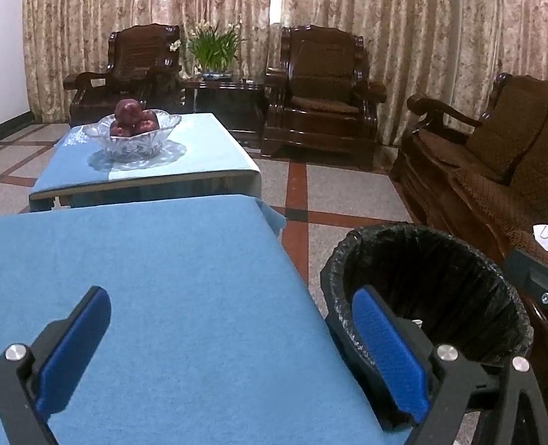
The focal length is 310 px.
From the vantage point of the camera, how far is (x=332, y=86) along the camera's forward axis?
7.661ft

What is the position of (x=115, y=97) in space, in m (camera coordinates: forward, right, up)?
(2.149, -1.309, 1.054)

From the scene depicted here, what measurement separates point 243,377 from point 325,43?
8.641 ft

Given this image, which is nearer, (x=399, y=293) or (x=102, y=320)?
(x=102, y=320)

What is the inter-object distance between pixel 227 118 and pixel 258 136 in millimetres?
308

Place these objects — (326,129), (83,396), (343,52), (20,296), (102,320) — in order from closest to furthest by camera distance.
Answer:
(102,320) → (83,396) → (20,296) → (326,129) → (343,52)

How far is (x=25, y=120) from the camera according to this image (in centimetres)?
272.3

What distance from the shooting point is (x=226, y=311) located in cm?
36.6

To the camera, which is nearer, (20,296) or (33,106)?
(20,296)

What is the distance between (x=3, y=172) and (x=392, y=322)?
271.3cm

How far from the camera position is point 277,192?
67.42 inches

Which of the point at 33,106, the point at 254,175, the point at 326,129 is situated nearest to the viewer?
the point at 254,175

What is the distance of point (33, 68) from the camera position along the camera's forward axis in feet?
8.19

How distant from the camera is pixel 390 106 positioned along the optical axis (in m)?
2.60

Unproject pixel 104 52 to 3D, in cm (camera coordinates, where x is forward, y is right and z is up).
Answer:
(246.0, -172.0, 179.1)

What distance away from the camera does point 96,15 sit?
7.295 ft

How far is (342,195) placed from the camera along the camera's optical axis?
1.75 m

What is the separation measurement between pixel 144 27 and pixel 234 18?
85.5 cm

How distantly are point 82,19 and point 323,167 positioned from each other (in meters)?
2.95

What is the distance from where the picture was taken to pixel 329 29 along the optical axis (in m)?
2.23

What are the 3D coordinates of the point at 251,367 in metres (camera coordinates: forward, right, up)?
(0.303, -0.020, -0.157)

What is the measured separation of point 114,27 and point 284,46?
69.27 inches

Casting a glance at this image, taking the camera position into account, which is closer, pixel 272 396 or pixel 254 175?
pixel 272 396
